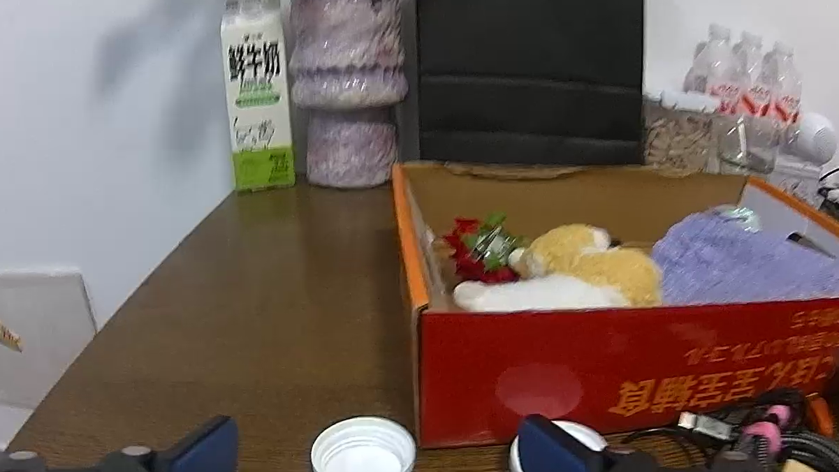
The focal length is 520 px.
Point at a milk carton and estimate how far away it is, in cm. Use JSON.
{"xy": [253, 48], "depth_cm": 53.9}
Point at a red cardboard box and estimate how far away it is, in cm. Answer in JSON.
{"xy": [610, 369], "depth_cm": 20.2}
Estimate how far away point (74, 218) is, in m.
0.763
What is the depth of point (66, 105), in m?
0.675
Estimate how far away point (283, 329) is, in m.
0.327
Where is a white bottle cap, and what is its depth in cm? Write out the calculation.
Position in the image: (362, 458)
Edge pixels: (311, 462), (413, 462)
Apparent size = 413 - 311 = 102 px
True size ≈ 4.1 cm
Depth = focal length × true size / apparent size = 520 × 4.1 / 102 = 20.9 cm
